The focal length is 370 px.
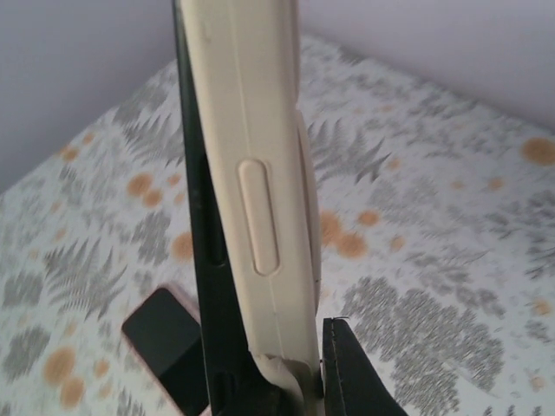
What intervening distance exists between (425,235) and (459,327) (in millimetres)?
100

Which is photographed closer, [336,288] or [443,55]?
[336,288]

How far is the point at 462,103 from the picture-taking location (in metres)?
0.467

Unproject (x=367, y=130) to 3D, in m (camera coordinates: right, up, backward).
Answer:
(0.120, 0.103, -0.489)

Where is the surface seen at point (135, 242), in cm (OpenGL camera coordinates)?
(-18.6, -4.5, -50.5)

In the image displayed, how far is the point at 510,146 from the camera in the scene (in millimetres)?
416

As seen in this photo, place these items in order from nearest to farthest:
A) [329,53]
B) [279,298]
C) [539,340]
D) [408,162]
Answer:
1. [279,298]
2. [539,340]
3. [408,162]
4. [329,53]

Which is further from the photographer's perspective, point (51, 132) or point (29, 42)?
point (51, 132)

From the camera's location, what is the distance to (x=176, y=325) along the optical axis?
415 millimetres

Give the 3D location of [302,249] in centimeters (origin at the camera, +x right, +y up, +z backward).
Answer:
(0.4, -0.6, -5.4)

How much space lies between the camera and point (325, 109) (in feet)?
1.745

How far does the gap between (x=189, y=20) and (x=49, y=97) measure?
29.56 inches

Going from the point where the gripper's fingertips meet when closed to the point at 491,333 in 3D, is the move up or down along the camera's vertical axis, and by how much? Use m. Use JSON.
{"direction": "down", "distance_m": 0.080}

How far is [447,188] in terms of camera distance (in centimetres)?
41.2

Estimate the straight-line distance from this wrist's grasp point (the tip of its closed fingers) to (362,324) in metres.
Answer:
0.291

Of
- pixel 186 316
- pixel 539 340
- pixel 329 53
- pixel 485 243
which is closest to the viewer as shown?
pixel 539 340

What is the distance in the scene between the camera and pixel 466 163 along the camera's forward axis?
42.1 centimetres

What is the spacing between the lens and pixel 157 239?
0.497 meters

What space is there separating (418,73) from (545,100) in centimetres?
17.4

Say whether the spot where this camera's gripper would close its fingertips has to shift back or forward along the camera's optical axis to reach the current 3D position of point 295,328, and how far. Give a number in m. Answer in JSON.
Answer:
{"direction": "back", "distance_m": 0.034}

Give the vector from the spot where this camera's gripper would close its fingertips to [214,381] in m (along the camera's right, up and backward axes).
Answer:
(-0.020, 0.003, 0.026)

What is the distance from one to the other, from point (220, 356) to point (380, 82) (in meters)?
0.529

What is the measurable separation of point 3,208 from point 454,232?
0.672 metres

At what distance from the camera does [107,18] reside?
0.660 m

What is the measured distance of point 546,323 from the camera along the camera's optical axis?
0.314 m

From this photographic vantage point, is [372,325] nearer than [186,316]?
Yes

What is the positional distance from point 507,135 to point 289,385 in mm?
465
